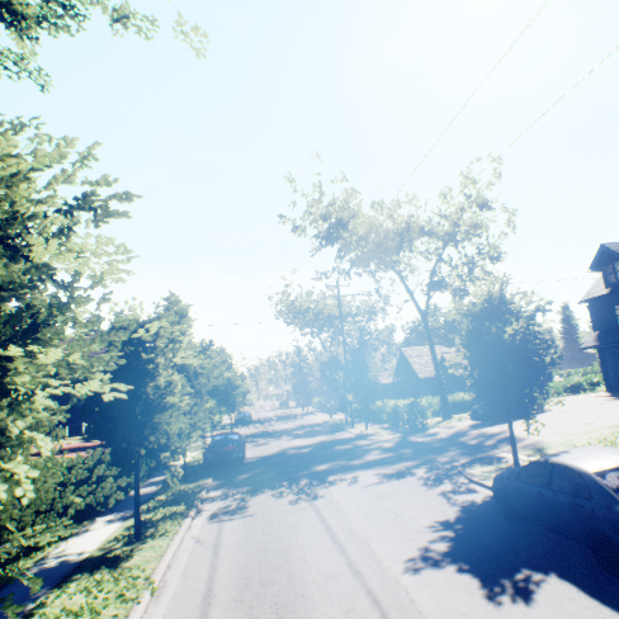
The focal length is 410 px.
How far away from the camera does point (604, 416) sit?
1871 cm

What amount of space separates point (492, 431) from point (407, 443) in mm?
4597

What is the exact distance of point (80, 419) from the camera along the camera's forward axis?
44.8 metres

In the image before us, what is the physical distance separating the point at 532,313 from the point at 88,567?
13617mm

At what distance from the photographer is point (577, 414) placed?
2061cm

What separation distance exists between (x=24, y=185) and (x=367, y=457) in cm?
1809

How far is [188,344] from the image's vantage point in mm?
18843

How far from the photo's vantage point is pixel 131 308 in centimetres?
1158

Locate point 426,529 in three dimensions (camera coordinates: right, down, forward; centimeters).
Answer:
(275, 513, 916)

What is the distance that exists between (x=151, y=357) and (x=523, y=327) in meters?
10.7

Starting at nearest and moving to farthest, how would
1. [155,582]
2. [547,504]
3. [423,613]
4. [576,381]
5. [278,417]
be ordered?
[423,613], [547,504], [155,582], [576,381], [278,417]

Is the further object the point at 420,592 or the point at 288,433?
the point at 288,433

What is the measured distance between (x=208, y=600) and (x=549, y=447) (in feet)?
47.8

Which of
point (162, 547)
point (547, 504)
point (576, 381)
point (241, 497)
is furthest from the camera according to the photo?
point (576, 381)

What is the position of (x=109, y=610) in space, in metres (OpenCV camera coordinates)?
(-3.42, 5.23, 7.26)

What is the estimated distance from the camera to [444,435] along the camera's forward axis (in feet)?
75.1

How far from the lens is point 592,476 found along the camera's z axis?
6.69m

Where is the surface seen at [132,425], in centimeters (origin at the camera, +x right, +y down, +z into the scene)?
(-427, 285, 1026)

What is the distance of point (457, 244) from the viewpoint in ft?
106

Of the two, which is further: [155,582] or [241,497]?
[241,497]

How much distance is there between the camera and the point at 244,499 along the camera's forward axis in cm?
1428

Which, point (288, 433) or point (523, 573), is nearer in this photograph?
point (523, 573)

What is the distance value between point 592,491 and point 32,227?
8.91m
